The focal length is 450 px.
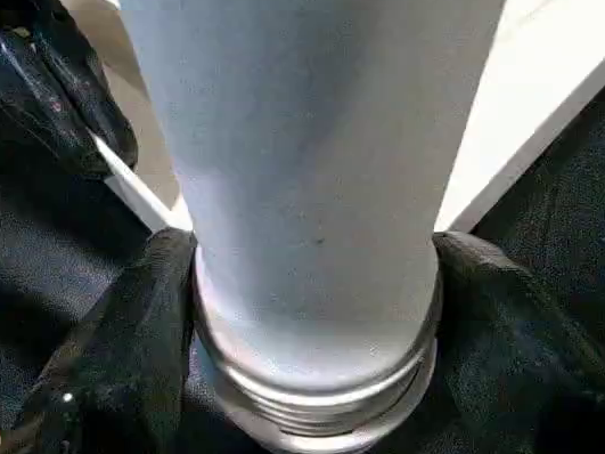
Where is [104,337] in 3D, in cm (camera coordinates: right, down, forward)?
(-2.8, 1.6, 6.3)

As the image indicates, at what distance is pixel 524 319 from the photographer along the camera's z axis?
0.071 meters

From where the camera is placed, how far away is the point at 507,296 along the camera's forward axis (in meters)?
0.075

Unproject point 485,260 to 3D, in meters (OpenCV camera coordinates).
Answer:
(0.033, 0.006, 0.083)

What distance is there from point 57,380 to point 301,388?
4.0 cm

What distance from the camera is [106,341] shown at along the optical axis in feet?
0.202

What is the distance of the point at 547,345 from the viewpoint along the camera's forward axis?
66 millimetres

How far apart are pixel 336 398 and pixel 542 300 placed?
0.124ft

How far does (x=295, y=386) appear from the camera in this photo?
80 mm

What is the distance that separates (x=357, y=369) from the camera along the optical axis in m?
0.079

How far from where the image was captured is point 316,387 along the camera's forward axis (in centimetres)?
8.0

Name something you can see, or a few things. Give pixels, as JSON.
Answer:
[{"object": "leg", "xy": [313, 143]}]

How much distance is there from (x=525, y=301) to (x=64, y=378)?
0.068 metres

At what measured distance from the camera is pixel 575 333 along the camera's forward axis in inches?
2.62
